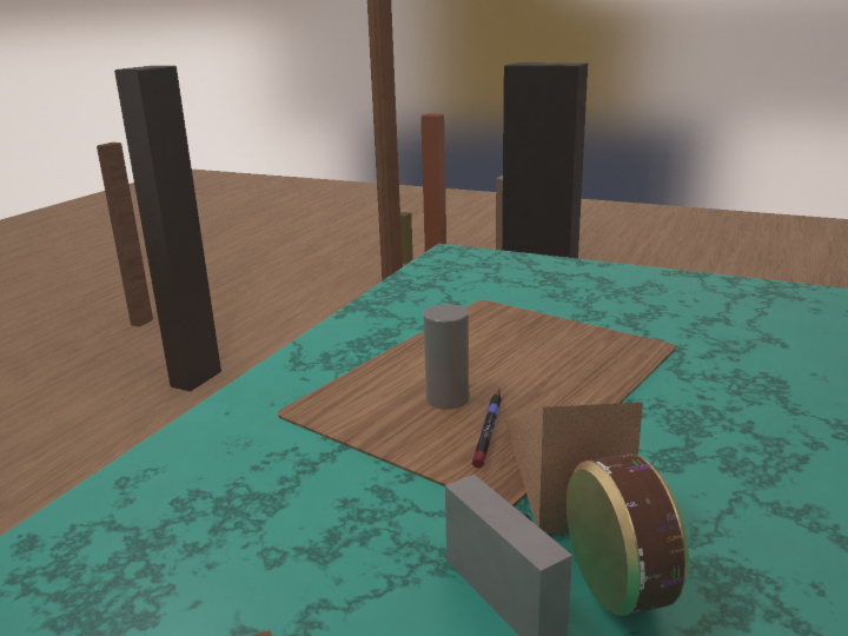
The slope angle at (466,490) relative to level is 0 deg.
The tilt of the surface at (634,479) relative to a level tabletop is 12 deg.
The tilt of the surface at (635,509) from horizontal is 34 deg.
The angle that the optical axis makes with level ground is 22 deg.
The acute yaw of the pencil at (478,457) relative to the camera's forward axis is 14 deg.
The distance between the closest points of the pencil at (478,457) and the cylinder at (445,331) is 2.0 cm.
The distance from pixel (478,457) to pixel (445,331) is 11.1 cm.
